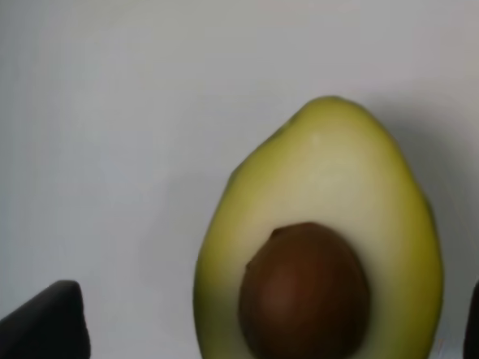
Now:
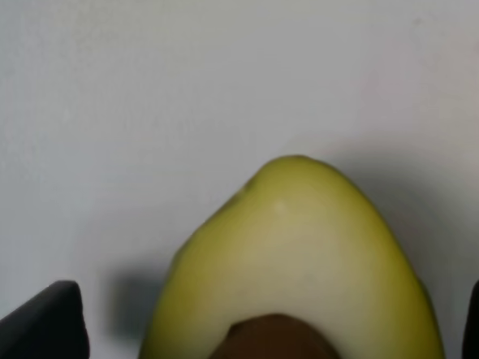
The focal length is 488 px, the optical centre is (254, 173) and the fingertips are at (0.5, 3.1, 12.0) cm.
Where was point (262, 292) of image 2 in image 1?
[299, 204]
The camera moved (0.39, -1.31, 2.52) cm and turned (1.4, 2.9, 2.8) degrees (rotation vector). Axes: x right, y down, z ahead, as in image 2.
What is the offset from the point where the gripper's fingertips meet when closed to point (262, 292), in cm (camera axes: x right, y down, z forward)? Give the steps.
In image 1: (299, 204)
Lens distortion: small
Corrected for the turn = (299, 204) rotated by (-1.4, -2.9, -2.8) degrees = (276, 214)
Shift in y = 214 − 292 = -78 px
Pixels from centre = 214 − 173 = 41 px
Depth = (focal length × move down − pixels from centre × move ahead) / shift = (488 × (-1.31) − 41 × 2.52) / (-78) = (-639.28 − 103.32) / (-78) = -742.6 / (-78) = 9.5 cm
Right of the camera = (x − centre x) × depth / focal length = (262 − 254) × 9.5 / 488 = 0.2 cm
Down from the camera = (y − centre y) × depth / focal length = (292 − 173) × 9.5 / 488 = 2.3 cm
Offset = (right, down, depth) − fingertips = (0.2, 2.3, 9.5) − (0.5, 3.1, 12.0) = (-0.3, -0.8, -2.5) cm
Would the fingertips close on that exact spot? maybe
